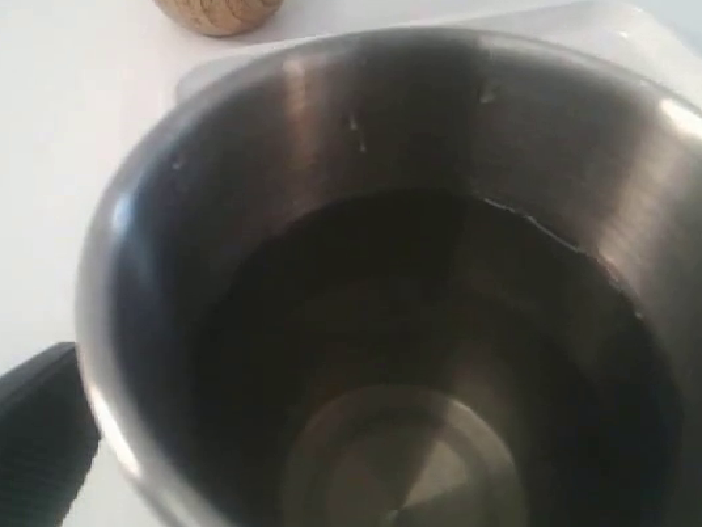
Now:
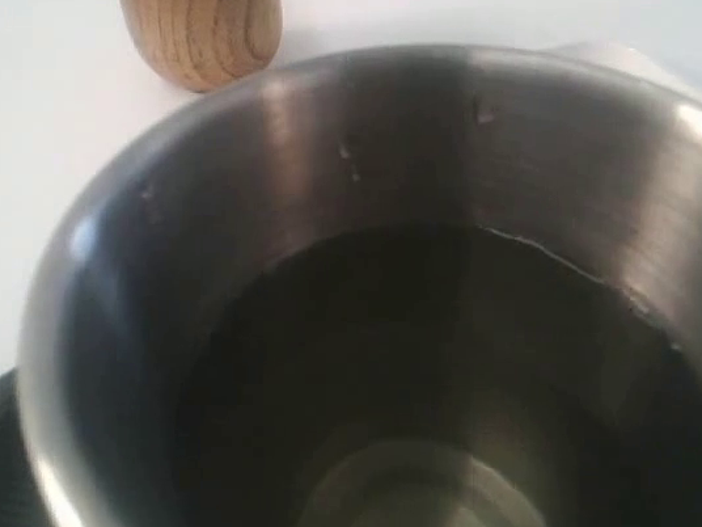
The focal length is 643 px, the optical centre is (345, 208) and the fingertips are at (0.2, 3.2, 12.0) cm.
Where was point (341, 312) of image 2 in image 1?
[342, 265]
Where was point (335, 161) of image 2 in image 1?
[344, 134]
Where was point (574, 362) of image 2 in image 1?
[553, 318]
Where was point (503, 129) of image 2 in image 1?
[503, 110]
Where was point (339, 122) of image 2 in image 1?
[350, 98]
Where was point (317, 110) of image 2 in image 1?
[330, 87]
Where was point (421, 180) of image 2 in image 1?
[424, 149]
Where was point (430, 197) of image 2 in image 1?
[431, 165]
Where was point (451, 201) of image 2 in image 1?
[451, 169]
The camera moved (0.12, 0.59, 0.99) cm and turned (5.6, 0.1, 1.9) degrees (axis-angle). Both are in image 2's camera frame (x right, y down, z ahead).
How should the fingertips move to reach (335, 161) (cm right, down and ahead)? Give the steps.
Same point in image 1: (344, 134)
Lens distortion: small
Corrected for the turn = (344, 134) rotated by (-5.6, -0.1, -1.9) degrees = (341, 197)
Parallax in y = 197 - 161 = 36 px
Pixels from centre = 197 - 208 = -11 px
Depth = (focal length * move down - pixels from centre * move ahead) / parallax = (643 * 0.59 - (-11) * 0.99) / 36 = (379.37 - (-10.89)) / 36 = 390.26 / 36 = 10.8 cm
Right of the camera = (x - centre x) * depth / focal length = (335 - 345) * 10.8 / 643 = -0.2 cm
Down from the camera = (y - centre y) * depth / focal length = (161 - 208) * 10.8 / 643 = -0.8 cm
From the fingertips = (right, down, depth) - fingertips = (-0.2, -0.8, 10.8) - (0.2, 3.2, 12.0) = (-0.4, -4.0, -1.2) cm
Between the fingers? no
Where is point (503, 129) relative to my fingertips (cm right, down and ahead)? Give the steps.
Same point in image 1: (503, 110)
Lens distortion: small
Corrected for the turn = (503, 110) rotated by (-5.6, -0.1, -1.9) degrees = (498, 168)
Parallax in y = 168 - 129 = 39 px
Pixels from centre = 168 - 208 = -40 px
Depth = (focal length * move down - pixels from centre * move ahead) / parallax = (643 * 0.59 - (-40) * 0.99) / 39 = (379.37 - (-39.6)) / 39 = 418.97 / 39 = 10.7 cm
Right of the camera = (x - centre x) * depth / focal length = (503 - 345) * 10.7 / 643 = 2.6 cm
Down from the camera = (y - centre y) * depth / focal length = (129 - 208) * 10.7 / 643 = -1.3 cm
From the fingertips = (right, down, depth) - fingertips = (2.6, -1.3, 10.7) - (0.2, 3.2, 12.0) = (2.4, -4.5, -1.3) cm
Between the fingers? no
